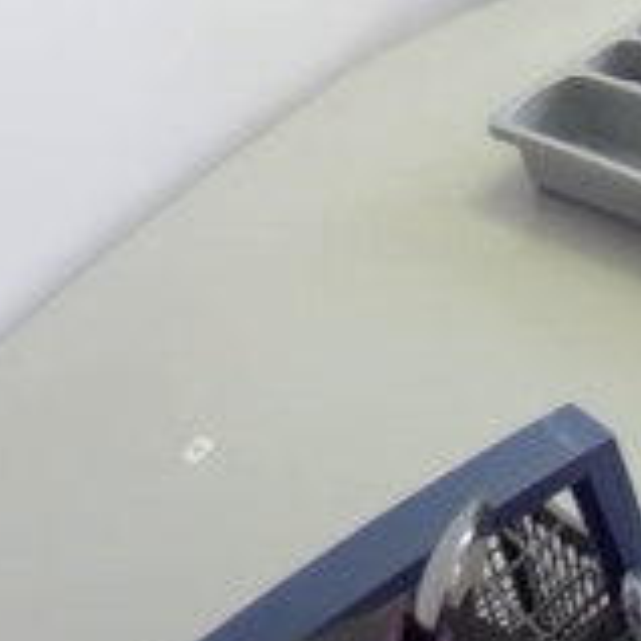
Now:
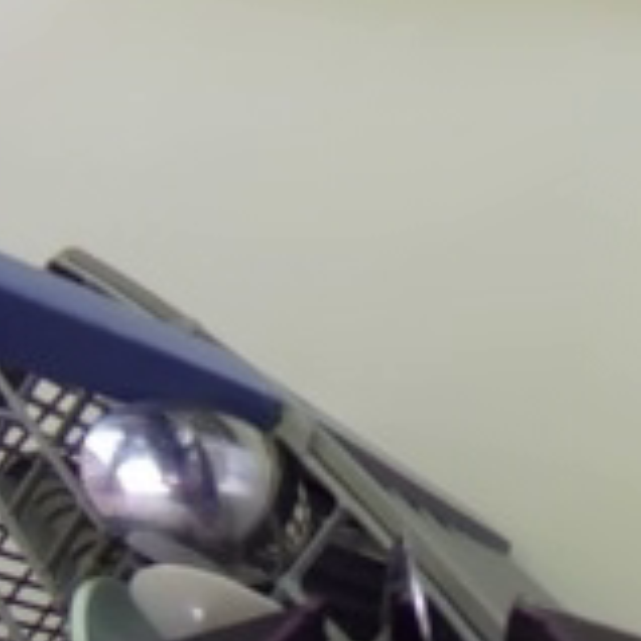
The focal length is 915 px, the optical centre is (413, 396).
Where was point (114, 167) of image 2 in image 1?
[363, 392]
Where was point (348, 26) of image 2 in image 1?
[577, 347]
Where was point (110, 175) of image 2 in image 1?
[359, 397]
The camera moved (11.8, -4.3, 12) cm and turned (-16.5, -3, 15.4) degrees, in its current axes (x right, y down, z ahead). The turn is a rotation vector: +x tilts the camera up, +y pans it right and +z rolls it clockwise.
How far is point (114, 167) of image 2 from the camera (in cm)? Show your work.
Same point in image 1: (363, 392)
Lens distortion: too large to triangulate
Depth: about 40.5 cm
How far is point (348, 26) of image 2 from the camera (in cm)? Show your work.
Same point in image 1: (577, 347)
Lens distortion: too large to triangulate
Depth: about 36.5 cm
